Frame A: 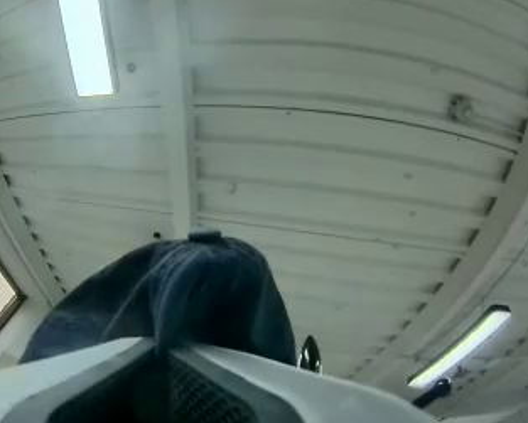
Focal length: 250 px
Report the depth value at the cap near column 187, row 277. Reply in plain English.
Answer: 0.10 m from the camera.
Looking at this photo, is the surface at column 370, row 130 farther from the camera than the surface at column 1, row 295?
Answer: Nope.
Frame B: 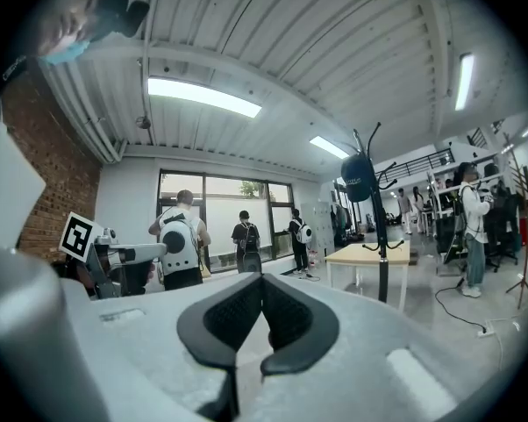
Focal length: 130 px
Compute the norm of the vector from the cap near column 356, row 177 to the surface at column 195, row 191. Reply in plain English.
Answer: Best guess: 2.85 m.
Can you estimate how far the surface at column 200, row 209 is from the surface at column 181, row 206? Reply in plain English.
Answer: I get 1.62 m.
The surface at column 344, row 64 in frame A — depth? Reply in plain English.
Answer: Its depth is about 1.12 m.
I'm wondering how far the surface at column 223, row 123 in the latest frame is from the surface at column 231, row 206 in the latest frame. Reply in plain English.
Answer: My estimate is 1.77 m.
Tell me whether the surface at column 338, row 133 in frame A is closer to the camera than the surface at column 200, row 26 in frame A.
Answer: Nope.
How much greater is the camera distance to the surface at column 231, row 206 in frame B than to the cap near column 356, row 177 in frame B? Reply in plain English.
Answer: It's 2.48 m farther away.
